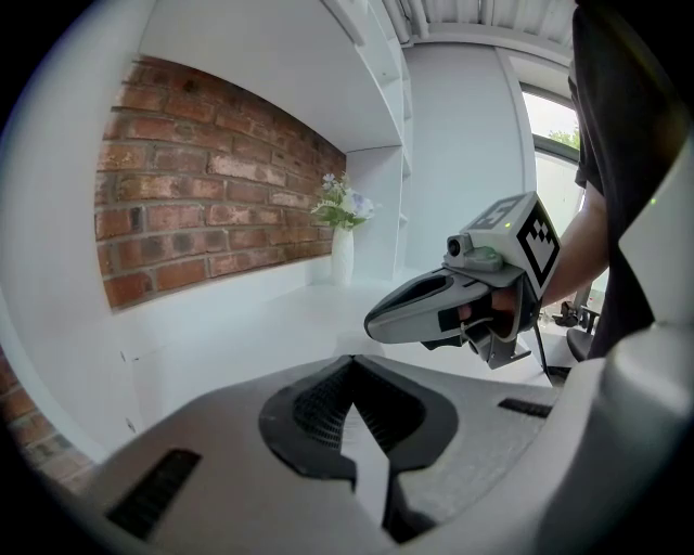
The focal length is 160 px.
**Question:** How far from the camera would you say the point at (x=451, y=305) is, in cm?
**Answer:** 11cm

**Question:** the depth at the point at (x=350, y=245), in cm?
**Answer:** 53cm

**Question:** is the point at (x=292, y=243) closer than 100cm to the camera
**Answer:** yes

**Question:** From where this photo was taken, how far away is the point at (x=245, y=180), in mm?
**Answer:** 342mm

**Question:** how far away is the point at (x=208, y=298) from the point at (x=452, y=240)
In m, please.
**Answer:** 0.41m

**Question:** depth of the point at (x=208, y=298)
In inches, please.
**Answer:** 10in

